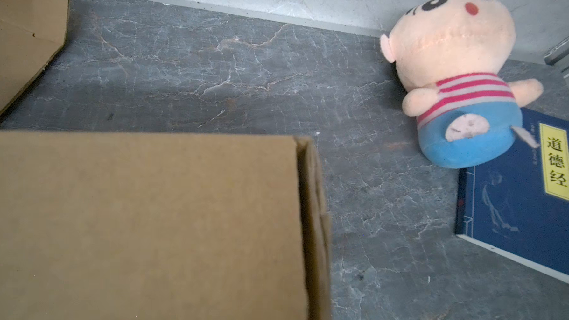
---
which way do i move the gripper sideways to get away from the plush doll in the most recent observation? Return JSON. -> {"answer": "left"}
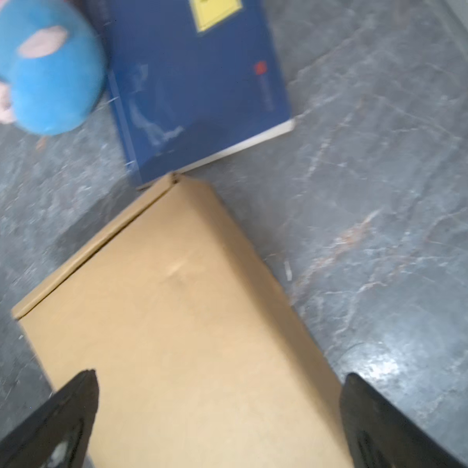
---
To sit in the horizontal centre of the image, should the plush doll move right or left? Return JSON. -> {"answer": "right"}
